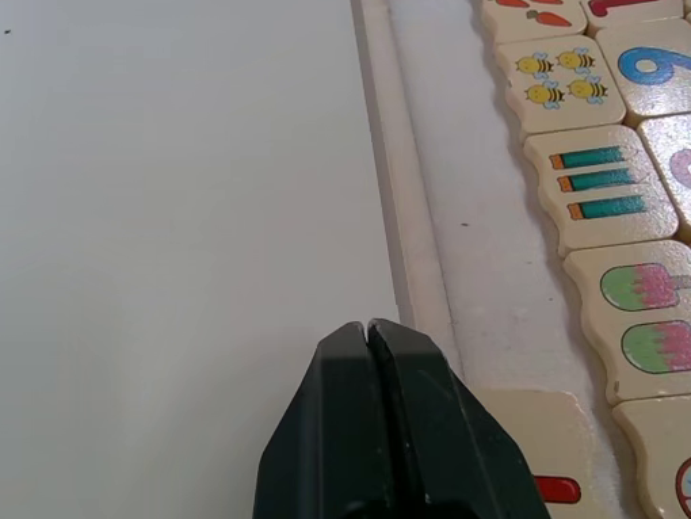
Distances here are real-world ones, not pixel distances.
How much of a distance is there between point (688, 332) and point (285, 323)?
0.295 ft

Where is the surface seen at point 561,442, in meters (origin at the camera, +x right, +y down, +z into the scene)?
(0.043, 0.036, 0.105)

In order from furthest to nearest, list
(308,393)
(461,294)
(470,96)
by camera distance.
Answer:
(470,96) > (461,294) > (308,393)

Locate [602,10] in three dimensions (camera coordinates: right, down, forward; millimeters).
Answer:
(79, -77, 169)

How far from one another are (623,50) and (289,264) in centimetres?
11.5

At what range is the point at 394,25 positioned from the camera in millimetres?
184

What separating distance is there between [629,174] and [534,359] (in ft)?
0.182

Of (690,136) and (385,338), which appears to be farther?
(690,136)

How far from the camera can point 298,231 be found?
14.5 centimetres

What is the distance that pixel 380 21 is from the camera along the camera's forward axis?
18.3 centimetres

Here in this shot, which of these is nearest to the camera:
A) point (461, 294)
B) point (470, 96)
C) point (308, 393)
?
point (308, 393)

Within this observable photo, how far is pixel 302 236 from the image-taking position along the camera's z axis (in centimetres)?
14.4

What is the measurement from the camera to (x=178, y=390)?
0.415 ft

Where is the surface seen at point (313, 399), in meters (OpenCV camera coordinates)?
(-0.004, 0.019, 0.071)

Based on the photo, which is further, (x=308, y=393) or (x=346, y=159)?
(x=346, y=159)

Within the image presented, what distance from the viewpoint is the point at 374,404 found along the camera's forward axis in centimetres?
6.8

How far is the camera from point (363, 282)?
13.5 cm

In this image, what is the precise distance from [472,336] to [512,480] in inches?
2.45

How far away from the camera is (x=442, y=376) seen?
0.240 feet

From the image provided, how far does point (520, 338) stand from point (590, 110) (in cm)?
7.0

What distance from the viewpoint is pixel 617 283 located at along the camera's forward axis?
121 millimetres

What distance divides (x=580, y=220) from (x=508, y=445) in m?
0.080
